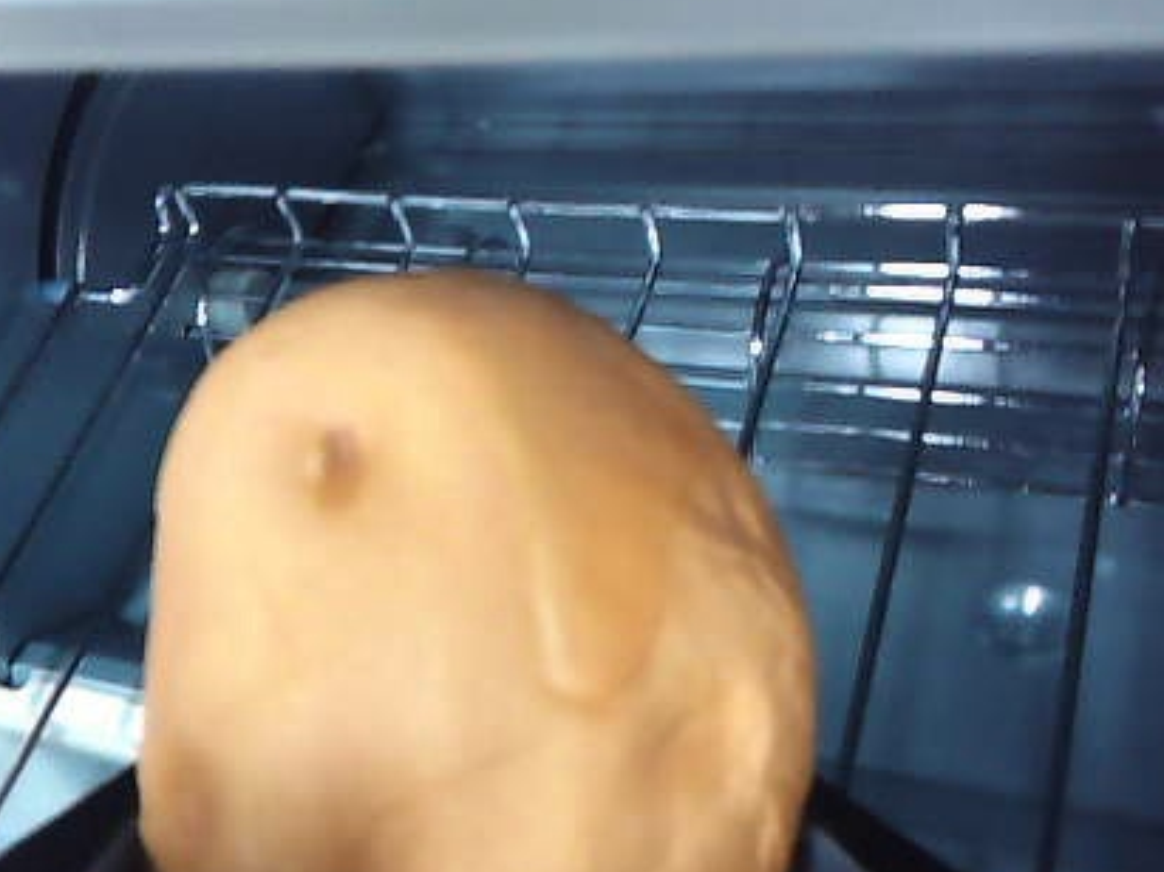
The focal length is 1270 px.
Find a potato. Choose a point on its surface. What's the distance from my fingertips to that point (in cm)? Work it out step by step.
Where the fingertips would meet: pixel (483, 786), depth: about 13.4 cm
Potato: pixel (477, 746), depth: about 8.8 cm
Forward = object depth - fingertip depth = 8.8 - 13.4 = -4.6 cm
Right of the fingertips: about 0.0 cm
Down from the fingertips: about -1.2 cm
Distance = sqrt(forward^2 + right^2 + down^2) = sqrt((-4.6)^2 + 0.0^2 + (-1.2)^2) = 4.8 cm
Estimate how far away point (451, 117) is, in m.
0.312
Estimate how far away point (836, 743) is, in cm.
19.8
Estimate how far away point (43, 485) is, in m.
0.236
